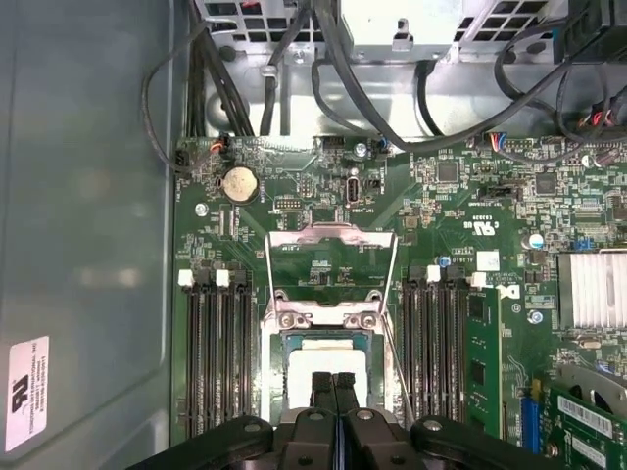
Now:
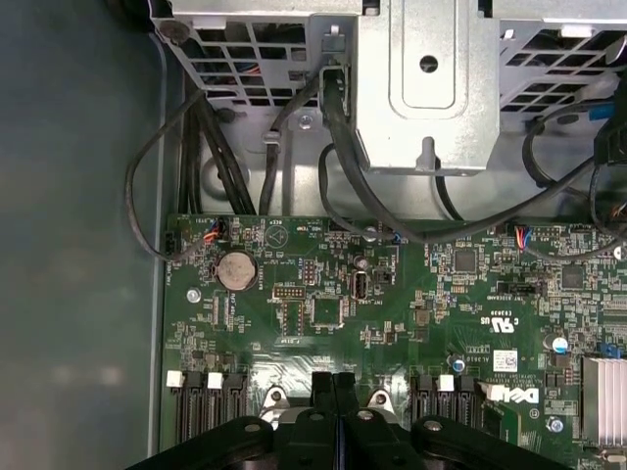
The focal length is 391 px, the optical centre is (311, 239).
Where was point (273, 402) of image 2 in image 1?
[276, 305]
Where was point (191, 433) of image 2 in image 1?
[201, 332]
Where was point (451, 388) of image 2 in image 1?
[438, 277]
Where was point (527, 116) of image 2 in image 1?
[499, 45]
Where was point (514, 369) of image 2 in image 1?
[497, 268]
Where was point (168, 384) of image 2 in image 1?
[180, 283]
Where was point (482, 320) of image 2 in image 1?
[465, 224]
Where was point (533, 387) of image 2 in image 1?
[514, 284]
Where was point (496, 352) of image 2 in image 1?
[479, 253]
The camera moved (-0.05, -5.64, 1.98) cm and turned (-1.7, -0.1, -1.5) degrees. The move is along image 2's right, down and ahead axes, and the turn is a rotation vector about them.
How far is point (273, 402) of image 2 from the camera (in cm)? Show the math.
Same point in image 1: (276, 305)
Lens distortion: small
Corrected for the turn = (276, 305) rotated by (1.7, 0.1, 1.5) degrees = (275, 292)
Shift in y = 292 - 402 = -110 px
Pixels from centre = 292 - 239 = 53 px
Depth = (focal length · move down - pixels from centre · move ahead) / shift = (391 · (-5.64) - 53 · 1.98) / (-110) = (-2205.24 - 104.94) / (-110) = -2310.18 / (-110) = 21.0 cm
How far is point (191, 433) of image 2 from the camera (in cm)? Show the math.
Same point in image 1: (201, 332)
Lens distortion: small
Corrected for the turn = (201, 332) rotated by (1.7, 0.1, 1.5) degrees = (200, 317)
Shift in y = 317 - 433 = -116 px
Pixels from centre = 317 - 239 = 78 px
Depth = (focal length · move down - pixels from centre · move ahead) / shift = (391 · (-5.64) - 78 · 1.98) / (-116) = (-2205.24 - 154.44) / (-116) = -2359.68 / (-116) = 20.3 cm
